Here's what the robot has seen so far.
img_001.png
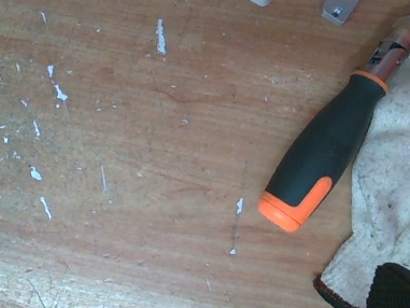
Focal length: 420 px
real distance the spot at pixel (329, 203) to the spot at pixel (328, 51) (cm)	11.1
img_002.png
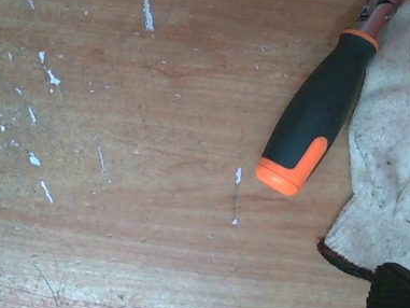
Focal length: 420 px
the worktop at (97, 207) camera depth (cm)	31.7
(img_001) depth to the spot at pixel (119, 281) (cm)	31.5
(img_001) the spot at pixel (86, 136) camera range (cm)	31.7
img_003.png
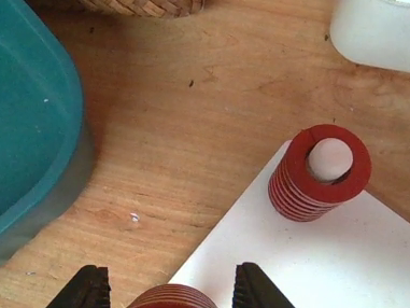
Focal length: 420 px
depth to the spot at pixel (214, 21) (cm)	25.0
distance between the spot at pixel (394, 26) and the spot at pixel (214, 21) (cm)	10.0
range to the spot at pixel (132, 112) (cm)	23.3
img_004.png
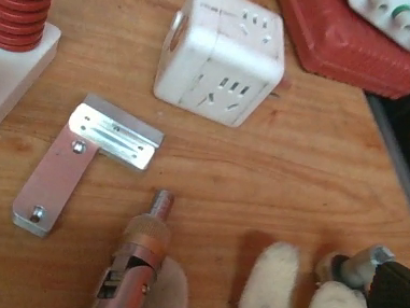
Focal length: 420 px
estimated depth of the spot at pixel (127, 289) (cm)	16.0
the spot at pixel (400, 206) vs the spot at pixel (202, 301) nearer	spot at pixel (202, 301)
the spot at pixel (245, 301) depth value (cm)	19.7
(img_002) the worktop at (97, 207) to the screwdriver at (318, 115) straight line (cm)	17.3
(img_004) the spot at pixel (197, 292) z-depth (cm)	19.9
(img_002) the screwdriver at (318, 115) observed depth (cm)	27.4
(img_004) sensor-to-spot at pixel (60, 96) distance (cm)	21.9
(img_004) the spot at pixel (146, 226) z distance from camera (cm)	18.0
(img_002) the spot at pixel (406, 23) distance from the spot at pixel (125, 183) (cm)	22.9
